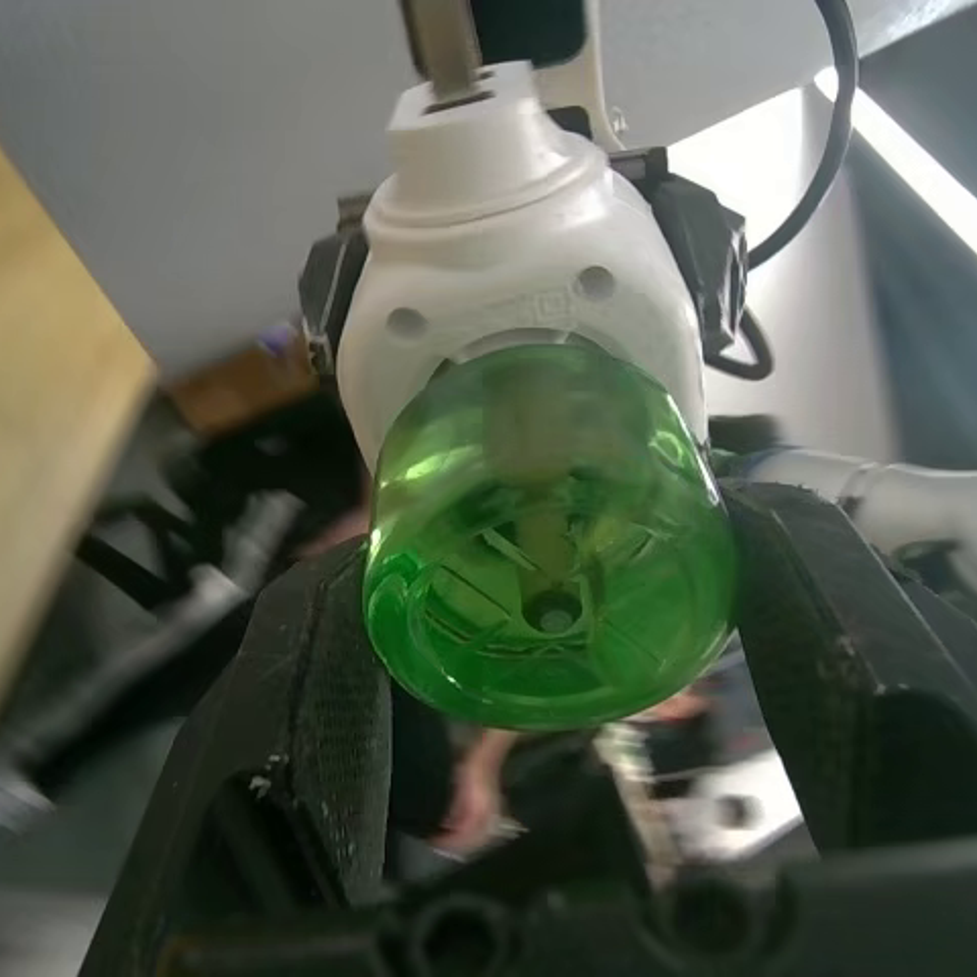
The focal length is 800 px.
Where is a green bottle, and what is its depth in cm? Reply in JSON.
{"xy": [552, 564], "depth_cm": 8.6}
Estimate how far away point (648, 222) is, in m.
0.117
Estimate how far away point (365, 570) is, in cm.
8.8
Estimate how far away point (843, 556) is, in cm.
7.7
